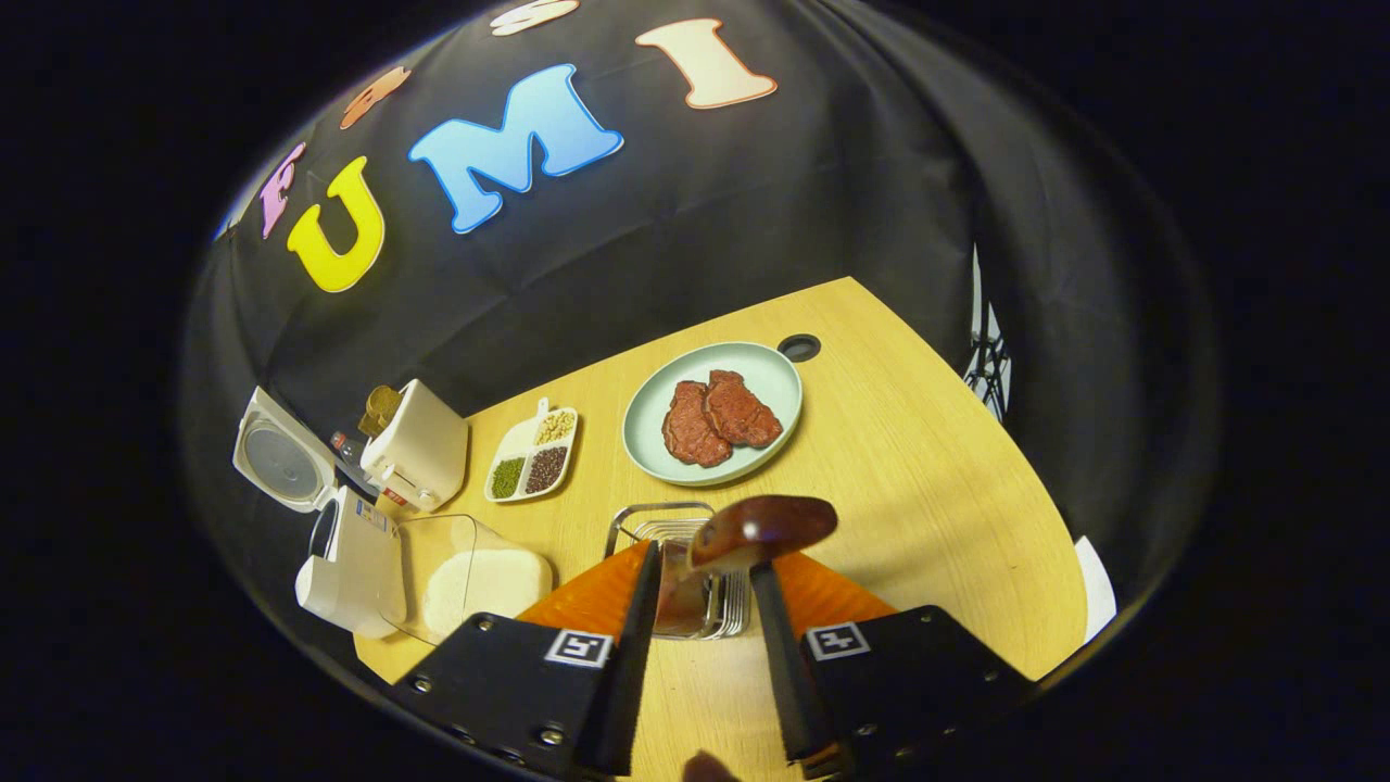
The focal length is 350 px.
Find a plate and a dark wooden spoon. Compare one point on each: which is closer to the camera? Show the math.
Plate: pixel (750, 360), depth ≈ 39.7 cm
Dark wooden spoon: pixel (769, 525), depth ≈ 7.5 cm
Depths: 7.5 < 39.7
Closer to the camera: dark wooden spoon
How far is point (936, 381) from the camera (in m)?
0.29
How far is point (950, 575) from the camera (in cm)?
16.7
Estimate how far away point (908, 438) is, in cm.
26.4
